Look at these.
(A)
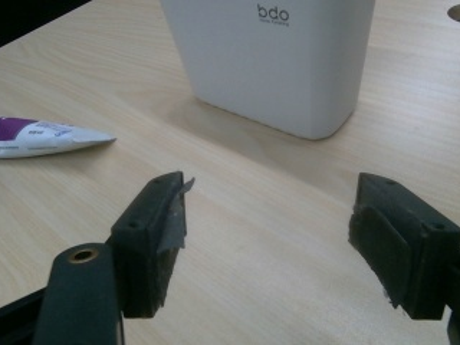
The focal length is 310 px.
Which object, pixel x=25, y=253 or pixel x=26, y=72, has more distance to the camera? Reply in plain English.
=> Between pixel x=25, y=253 and pixel x=26, y=72, the one lying at greater depth is pixel x=26, y=72.
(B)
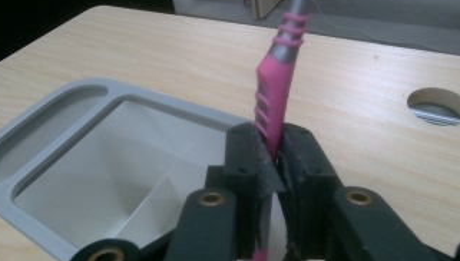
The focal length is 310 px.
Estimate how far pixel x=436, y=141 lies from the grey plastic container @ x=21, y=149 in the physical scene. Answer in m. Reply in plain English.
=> Pixel x=436, y=141 lies at a distance from the grey plastic container @ x=21, y=149 of about 0.28 meters.
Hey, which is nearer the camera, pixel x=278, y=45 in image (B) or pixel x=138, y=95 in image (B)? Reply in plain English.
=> Between pixel x=278, y=45 in image (B) and pixel x=138, y=95 in image (B), the one more in the foreground is pixel x=278, y=45 in image (B).
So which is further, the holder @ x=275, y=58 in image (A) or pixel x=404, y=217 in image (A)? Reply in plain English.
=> Of the two, the holder @ x=275, y=58 in image (A) and pixel x=404, y=217 in image (A), the farther is the holder @ x=275, y=58 in image (A).
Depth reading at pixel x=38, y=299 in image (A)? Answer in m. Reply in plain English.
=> The range from the camera to pixel x=38, y=299 in image (A) is 0.06 meters.
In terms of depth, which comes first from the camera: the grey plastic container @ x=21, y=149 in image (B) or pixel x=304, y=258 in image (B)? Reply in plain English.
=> Comparing the grey plastic container @ x=21, y=149 in image (B) with pixel x=304, y=258 in image (B), the nearer to the camera is pixel x=304, y=258 in image (B).
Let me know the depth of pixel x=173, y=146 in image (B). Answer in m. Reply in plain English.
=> Looking through the camera, pixel x=173, y=146 in image (B) is about 0.17 meters away.
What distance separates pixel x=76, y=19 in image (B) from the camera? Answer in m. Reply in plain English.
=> The depth of pixel x=76, y=19 in image (B) is 0.52 meters.
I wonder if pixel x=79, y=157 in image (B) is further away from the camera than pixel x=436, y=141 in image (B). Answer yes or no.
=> No.
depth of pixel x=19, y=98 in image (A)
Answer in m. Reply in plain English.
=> Pixel x=19, y=98 in image (A) has a depth from the camera of 0.36 meters.
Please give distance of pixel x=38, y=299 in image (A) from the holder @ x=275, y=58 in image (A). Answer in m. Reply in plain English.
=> Pixel x=38, y=299 in image (A) and the holder @ x=275, y=58 in image (A) are 0.18 meters apart.
